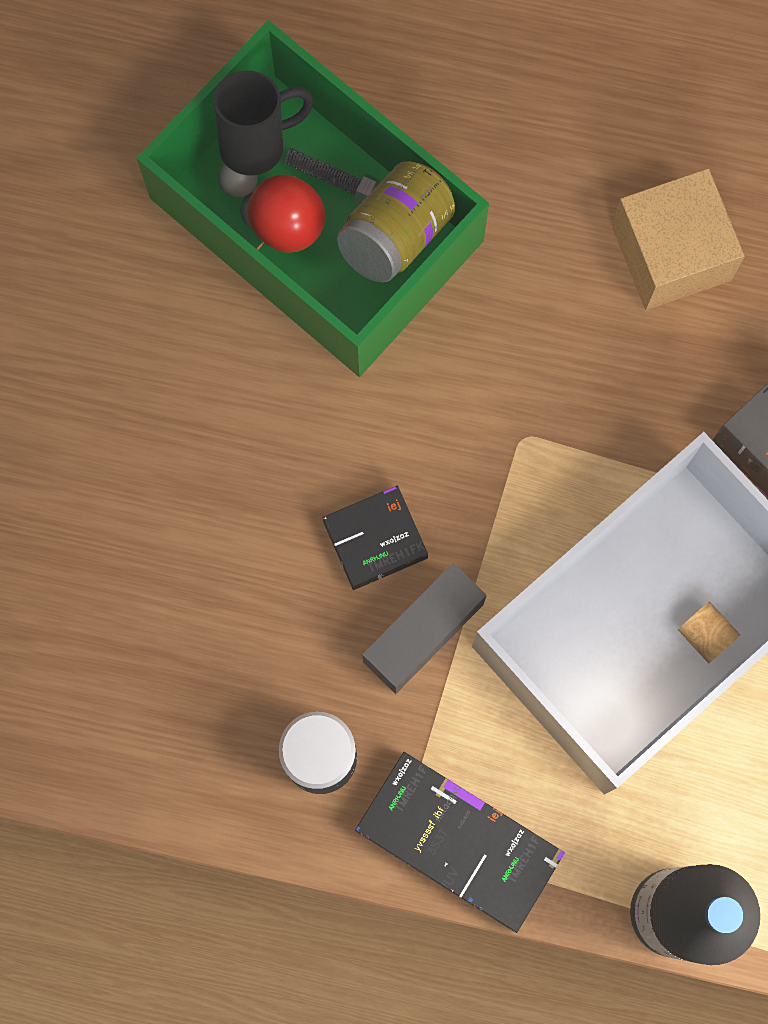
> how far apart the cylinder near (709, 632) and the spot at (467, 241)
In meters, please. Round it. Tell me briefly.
roughly 0.5 meters
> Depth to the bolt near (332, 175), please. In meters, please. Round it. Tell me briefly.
2.1 meters.
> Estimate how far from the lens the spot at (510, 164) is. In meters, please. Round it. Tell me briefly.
About 2.2 meters.
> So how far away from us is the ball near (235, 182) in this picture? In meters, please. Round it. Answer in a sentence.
Its depth is about 2.1 meters.
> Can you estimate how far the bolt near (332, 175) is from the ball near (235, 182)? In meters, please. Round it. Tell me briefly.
0.1 meters or so.
